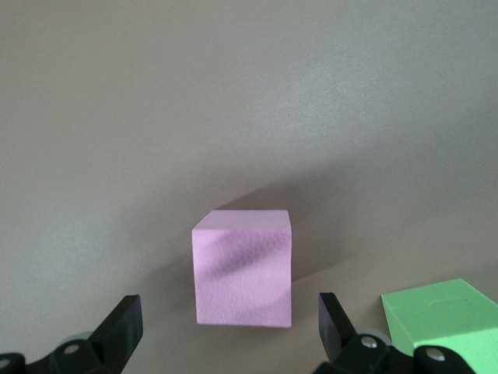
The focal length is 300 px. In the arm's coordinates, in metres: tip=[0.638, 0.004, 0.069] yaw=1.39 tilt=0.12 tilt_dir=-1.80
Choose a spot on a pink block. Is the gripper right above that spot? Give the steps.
Pink block: at (241, 245)
Going straight down, the gripper lands at: (235, 285)
Offset right in the picture ~ 0.005 m
Offset up in the picture ~ 0.025 m
Picture right, in the arm's axes = (cos(yaw), sin(yaw)) = (cos(1.39), sin(1.39)) = (0.180, 0.984)
Picture up, in the arm's axes = (-sin(yaw), cos(yaw)) = (-0.984, 0.180)
Move = offset right * picture right + offset up * picture up = 0.005 * (0.180, 0.984) + 0.025 * (-0.984, 0.180) = (-0.024, 0.009) m
Goal = tip + move = (0.638, 0.004) + (-0.024, 0.009) = (0.614, 0.013) m
Distance to move = sqrt((-0.024)**2 + 0.009**2) = 0.026 m
Lined up (within 0.02 m)? 0.026 >= 0.02, so no
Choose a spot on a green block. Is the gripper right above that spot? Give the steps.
Green block: at (448, 315)
Going straight down, the gripper lands at: (235, 285)
Offset right in the picture ~ 0.135 m
Offset up in the picture ~ -0.028 m
Picture right, in the arm's axes = (cos(yaw), sin(yaw)) = (cos(1.39), sin(1.39)) = (0.180, 0.984)
Picture up, in the arm's axes = (-sin(yaw), cos(yaw)) = (-0.984, 0.180)
Move = offset right * picture right + offset up * picture up = 0.135 * (0.180, 0.984) + (-0.028) * (-0.984, 0.180) = (0.052, 0.128) m
Goal = tip + move = (0.638, 0.004) + (0.052, 0.128) = (0.690, 0.132) m
Distance to move = sqrt(0.052**2 + 0.128**2) = 0.138 m
Lined up (within 0.02 m)? 0.138 >= 0.02, so no
